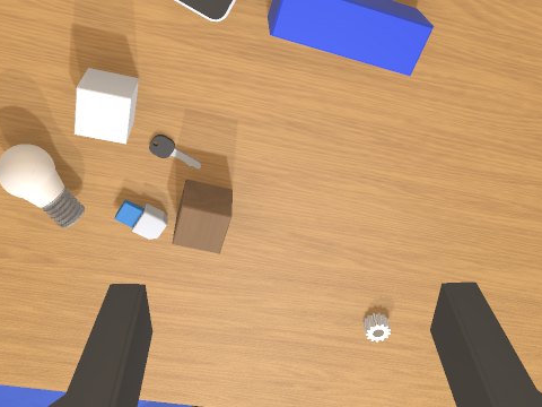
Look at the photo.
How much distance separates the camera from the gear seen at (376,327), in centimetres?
approx. 55.1 cm
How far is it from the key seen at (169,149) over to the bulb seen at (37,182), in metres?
approx. 0.103 m
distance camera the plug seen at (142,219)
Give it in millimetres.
approx. 463 mm
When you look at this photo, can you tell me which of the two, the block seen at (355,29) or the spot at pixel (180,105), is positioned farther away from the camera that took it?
the spot at pixel (180,105)
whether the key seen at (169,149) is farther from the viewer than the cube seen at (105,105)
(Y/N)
Y
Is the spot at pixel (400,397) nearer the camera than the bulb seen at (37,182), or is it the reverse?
the bulb seen at (37,182)
